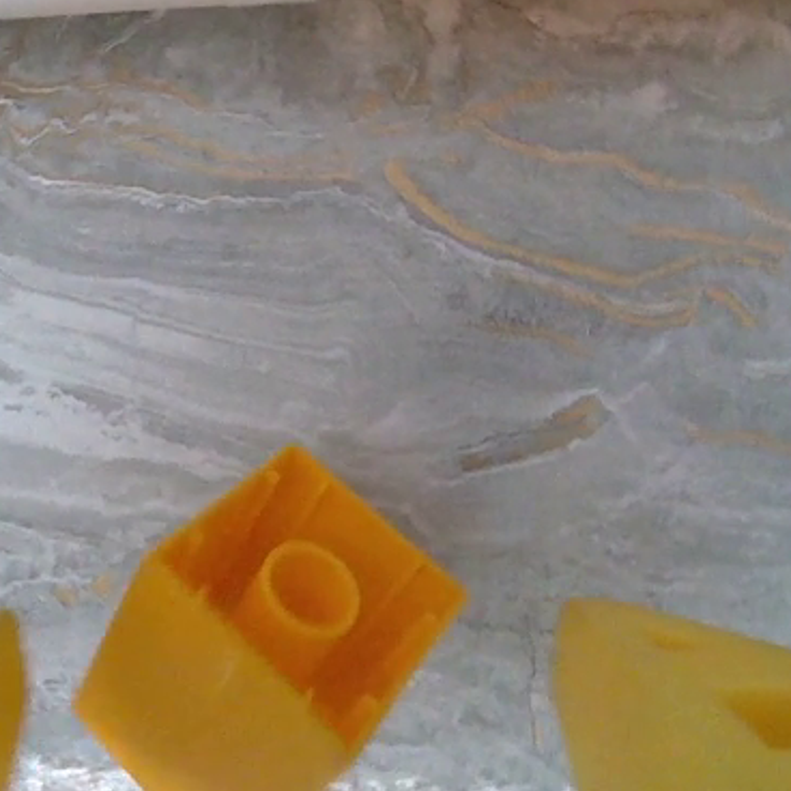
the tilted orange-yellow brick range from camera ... 9.1 centimeters.
